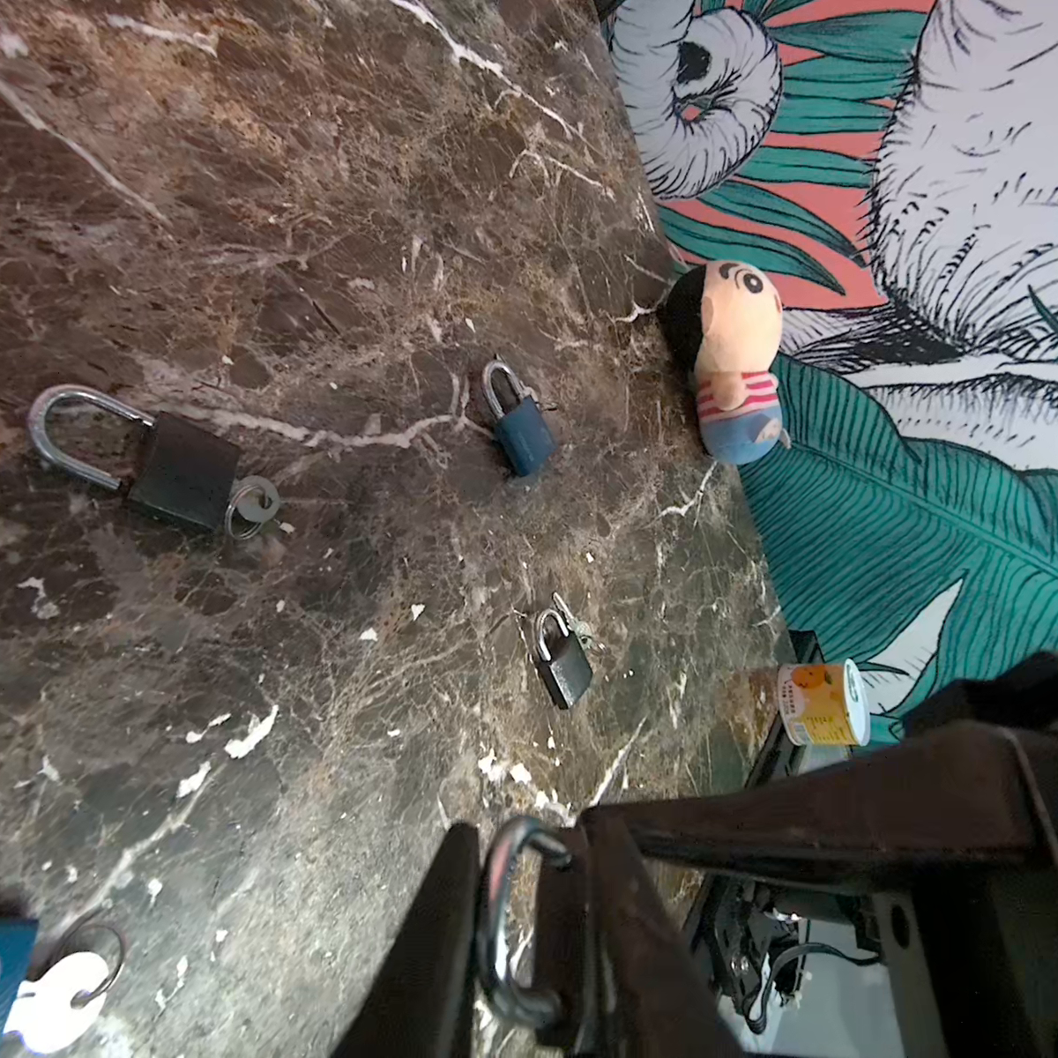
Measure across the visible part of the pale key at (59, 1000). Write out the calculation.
True span ≈ 2.2 cm
Edges: (20, 984), (97, 1017)
Span in pixels = √((97 − 20)² + (1017 − 984)²) = 84 px
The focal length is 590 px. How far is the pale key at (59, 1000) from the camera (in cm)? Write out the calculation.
Depth = focal length × true span ÷ span in pixels = 590 × 2.2 ÷ 84 = 15.5 cm
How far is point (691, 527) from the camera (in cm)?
52.2
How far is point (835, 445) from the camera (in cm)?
64.9
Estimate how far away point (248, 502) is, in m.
0.222
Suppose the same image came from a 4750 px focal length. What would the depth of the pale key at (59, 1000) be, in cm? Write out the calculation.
Depth = focal length × true span ÷ span in pixels = 4750 × 2.2 ÷ 84 = 124.4 cm
